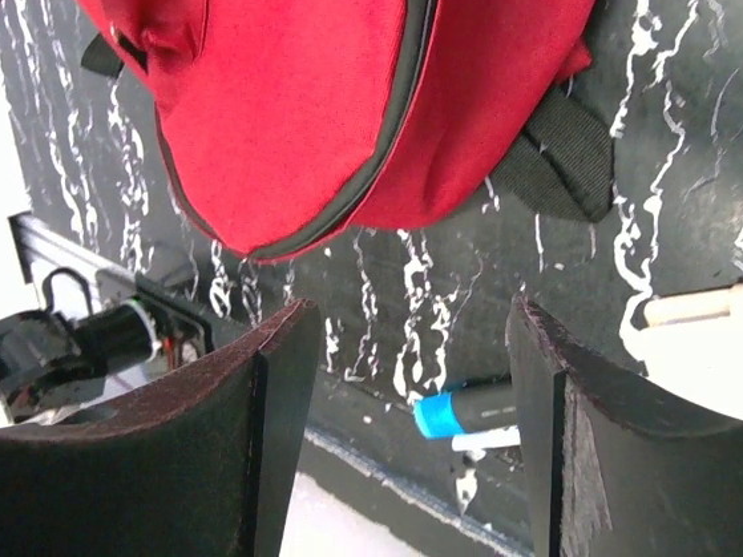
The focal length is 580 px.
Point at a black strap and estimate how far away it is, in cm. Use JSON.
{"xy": [556, 165], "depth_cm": 27.3}
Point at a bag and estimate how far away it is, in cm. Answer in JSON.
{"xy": [348, 48], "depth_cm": 21.4}
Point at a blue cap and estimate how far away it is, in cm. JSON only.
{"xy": [435, 416], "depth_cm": 35.2}
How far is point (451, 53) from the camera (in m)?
0.190
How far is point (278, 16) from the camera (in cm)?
26.4
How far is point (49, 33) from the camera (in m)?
0.532
